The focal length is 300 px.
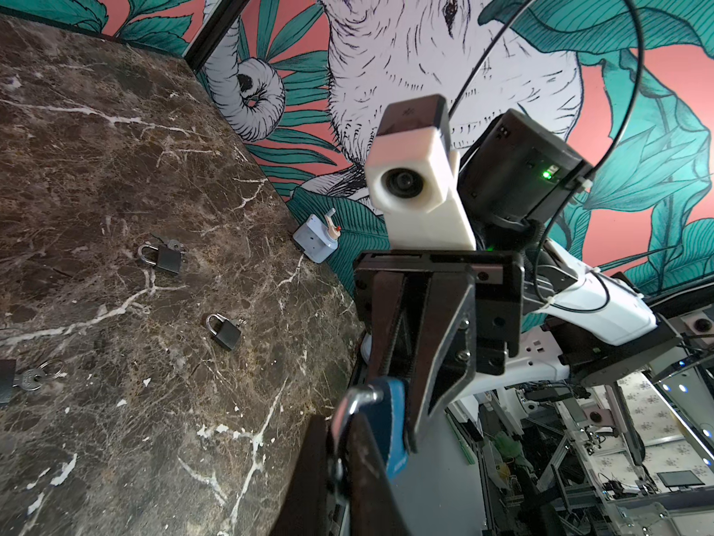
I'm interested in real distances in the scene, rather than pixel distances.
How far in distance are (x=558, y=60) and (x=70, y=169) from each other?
0.774 metres

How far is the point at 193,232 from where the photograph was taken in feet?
1.435

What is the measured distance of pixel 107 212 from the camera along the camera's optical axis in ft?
1.131

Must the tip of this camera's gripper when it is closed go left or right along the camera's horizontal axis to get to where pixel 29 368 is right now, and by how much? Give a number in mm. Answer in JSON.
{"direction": "left", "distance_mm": 267}

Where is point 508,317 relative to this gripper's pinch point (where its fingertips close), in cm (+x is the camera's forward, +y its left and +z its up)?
(8.4, -9.4, 2.2)

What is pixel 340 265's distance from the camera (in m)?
0.811

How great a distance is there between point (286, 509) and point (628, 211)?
2.637ft

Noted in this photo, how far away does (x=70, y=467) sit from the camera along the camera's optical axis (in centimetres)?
23.3

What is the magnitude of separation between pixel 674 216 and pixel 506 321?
2.266 ft

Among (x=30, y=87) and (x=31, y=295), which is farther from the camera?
(x=30, y=87)

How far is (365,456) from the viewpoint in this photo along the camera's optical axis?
7.6cm

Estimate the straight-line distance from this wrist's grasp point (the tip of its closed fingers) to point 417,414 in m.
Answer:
0.052

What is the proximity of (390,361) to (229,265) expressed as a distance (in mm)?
390

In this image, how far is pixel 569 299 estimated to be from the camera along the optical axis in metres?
0.319

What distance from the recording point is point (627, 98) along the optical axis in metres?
0.556

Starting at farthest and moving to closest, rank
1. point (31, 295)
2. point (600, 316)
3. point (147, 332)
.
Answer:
point (600, 316)
point (147, 332)
point (31, 295)

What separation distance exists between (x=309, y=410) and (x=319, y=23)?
70.4cm

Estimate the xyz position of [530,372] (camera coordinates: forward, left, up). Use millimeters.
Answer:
(453, -246, -138)

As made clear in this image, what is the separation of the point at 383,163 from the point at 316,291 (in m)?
0.525

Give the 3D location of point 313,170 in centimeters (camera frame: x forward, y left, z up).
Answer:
(73.4, 11.2, 22.6)

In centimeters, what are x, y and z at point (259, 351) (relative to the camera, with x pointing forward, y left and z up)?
(44.6, 14.8, -11.6)

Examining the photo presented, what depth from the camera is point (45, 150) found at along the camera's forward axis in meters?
0.315

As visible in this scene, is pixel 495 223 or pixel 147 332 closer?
pixel 495 223

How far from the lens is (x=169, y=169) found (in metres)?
0.455

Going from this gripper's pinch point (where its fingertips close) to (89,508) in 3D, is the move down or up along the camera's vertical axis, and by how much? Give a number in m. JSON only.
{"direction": "down", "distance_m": 0.133}

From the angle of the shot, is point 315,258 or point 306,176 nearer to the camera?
point 315,258

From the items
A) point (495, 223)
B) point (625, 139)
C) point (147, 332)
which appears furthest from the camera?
point (625, 139)
